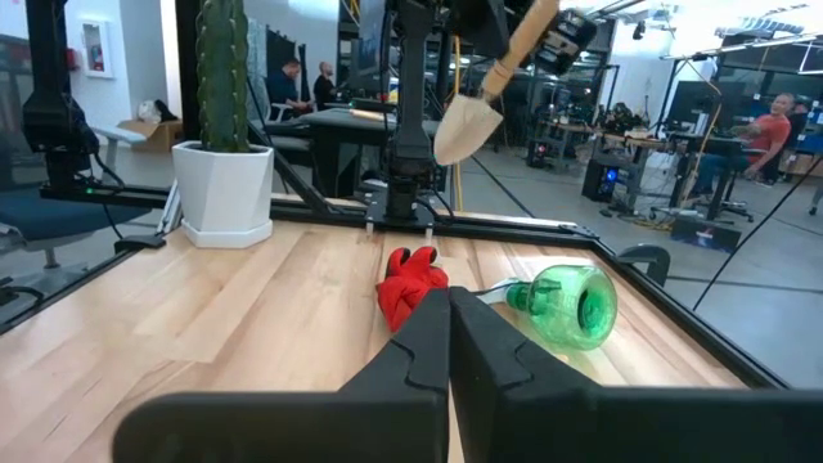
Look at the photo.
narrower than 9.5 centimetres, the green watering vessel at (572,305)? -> no
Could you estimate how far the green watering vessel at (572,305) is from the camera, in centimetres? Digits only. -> 41.7
